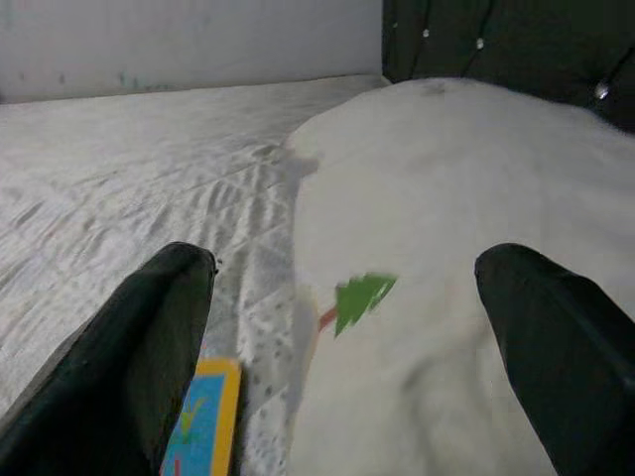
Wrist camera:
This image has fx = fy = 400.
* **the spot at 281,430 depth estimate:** 12.1in
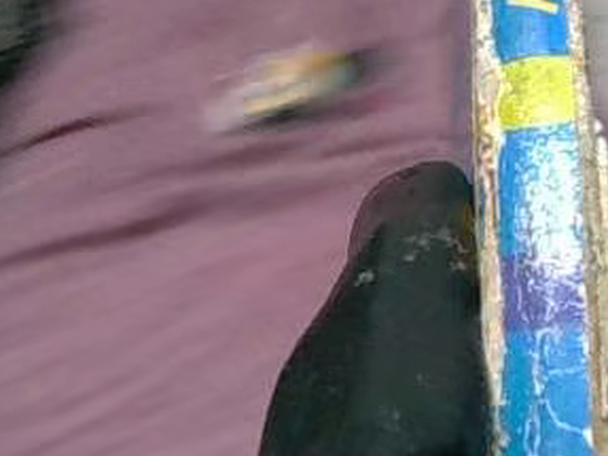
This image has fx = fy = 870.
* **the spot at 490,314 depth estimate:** 2.6in
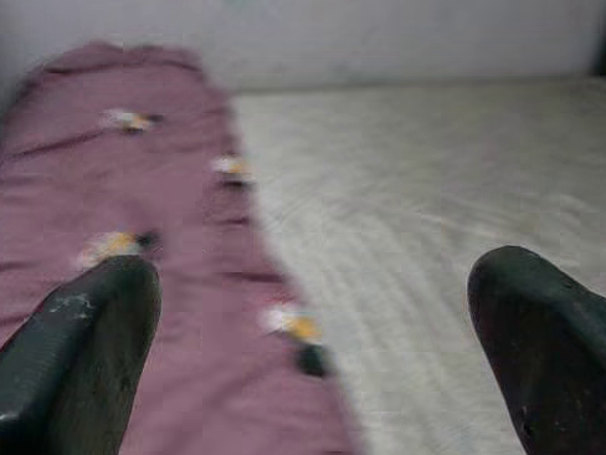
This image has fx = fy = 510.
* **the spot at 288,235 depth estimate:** 32.3in
